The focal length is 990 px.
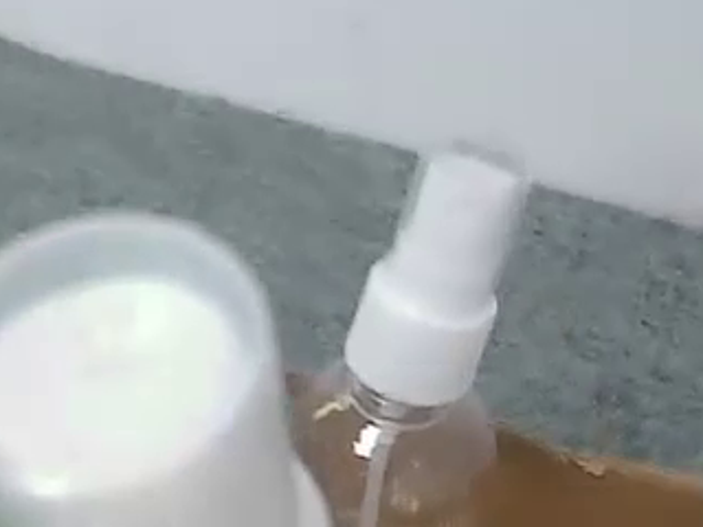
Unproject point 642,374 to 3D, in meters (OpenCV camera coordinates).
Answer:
(0.126, 0.049, 0.443)

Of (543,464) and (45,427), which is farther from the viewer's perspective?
(543,464)

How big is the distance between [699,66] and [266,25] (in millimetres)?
204

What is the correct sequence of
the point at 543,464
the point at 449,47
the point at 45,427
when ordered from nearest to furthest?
the point at 45,427
the point at 543,464
the point at 449,47

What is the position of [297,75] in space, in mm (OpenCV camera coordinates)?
(-28, -97, 525)

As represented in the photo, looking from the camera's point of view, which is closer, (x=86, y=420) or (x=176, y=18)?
(x=86, y=420)

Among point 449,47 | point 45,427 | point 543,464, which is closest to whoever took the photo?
point 45,427

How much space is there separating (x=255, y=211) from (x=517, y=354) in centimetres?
14.0

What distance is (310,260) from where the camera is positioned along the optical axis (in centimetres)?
46.1

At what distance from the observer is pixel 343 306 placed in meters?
0.447

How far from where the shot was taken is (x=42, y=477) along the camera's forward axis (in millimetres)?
67

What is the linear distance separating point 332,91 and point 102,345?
0.463m

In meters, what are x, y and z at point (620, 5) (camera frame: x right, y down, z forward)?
(0.117, -0.112, 0.462)

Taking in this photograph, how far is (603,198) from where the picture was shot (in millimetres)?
533

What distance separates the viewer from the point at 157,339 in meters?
0.073

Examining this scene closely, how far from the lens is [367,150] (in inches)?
20.46

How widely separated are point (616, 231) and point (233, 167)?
0.191 meters

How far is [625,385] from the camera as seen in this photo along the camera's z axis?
0.439 m

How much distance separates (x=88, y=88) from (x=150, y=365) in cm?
48.2

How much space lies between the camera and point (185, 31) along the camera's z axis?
0.523m

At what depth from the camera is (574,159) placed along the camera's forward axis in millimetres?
519

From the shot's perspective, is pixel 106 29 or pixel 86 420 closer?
pixel 86 420
